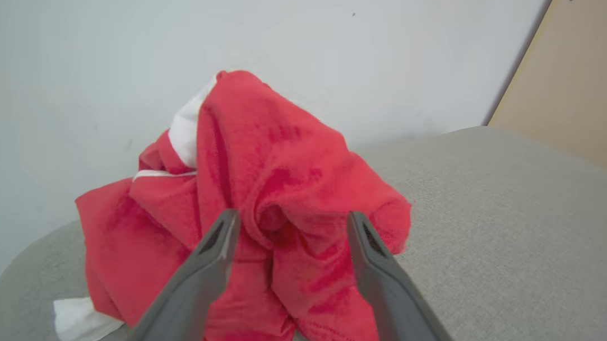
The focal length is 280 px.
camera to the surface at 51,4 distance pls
268 mm
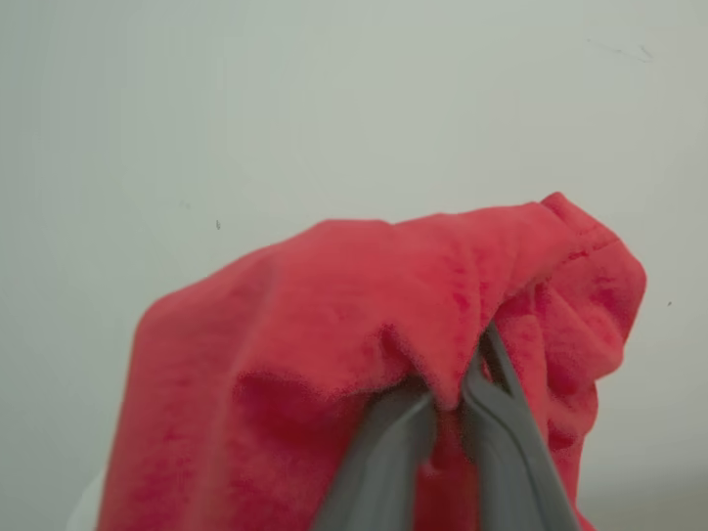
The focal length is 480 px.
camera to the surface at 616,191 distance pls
508 mm
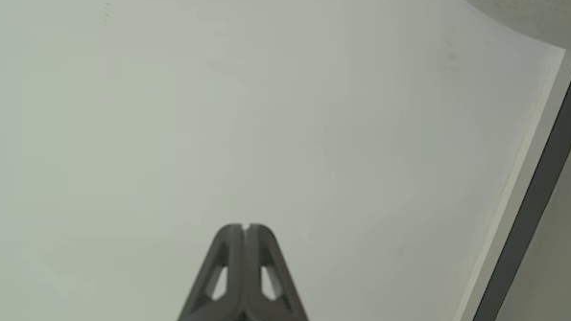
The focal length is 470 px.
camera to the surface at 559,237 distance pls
676 mm
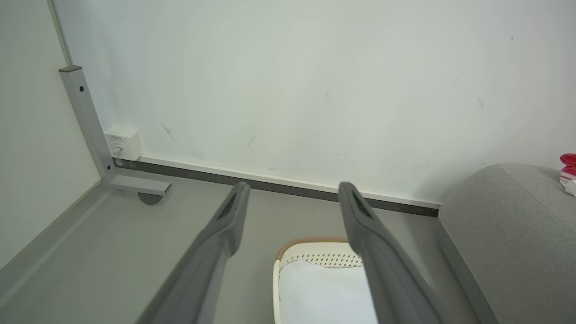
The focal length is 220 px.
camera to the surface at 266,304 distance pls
507 mm
